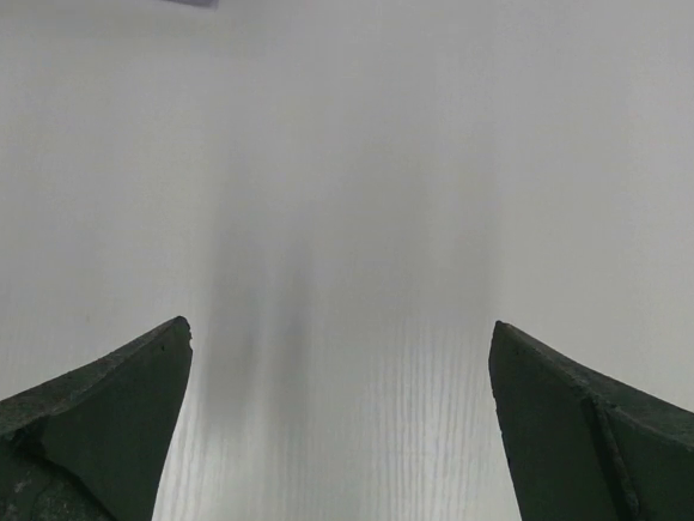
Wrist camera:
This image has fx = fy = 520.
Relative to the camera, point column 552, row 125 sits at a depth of 0.31 m.
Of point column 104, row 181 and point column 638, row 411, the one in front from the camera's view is point column 638, row 411.
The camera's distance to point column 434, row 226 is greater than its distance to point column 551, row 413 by 0.18 m.
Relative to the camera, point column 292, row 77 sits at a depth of 0.29 m.
